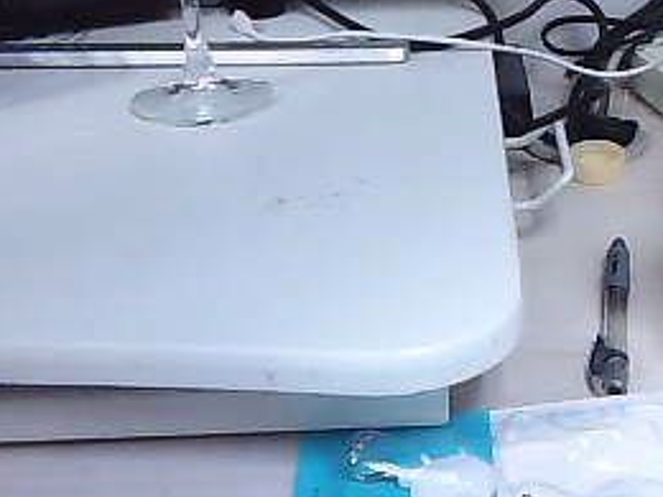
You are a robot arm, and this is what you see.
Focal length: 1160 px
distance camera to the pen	49.0 centimeters.
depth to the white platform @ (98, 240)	48.0 centimeters.
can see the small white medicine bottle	No.
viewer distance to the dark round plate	Not in view.
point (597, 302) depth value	50.8 centimeters.
